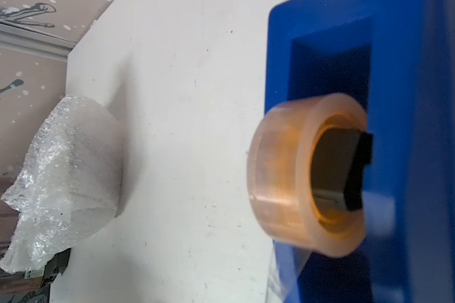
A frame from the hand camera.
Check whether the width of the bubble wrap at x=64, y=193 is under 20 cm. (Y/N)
Y.
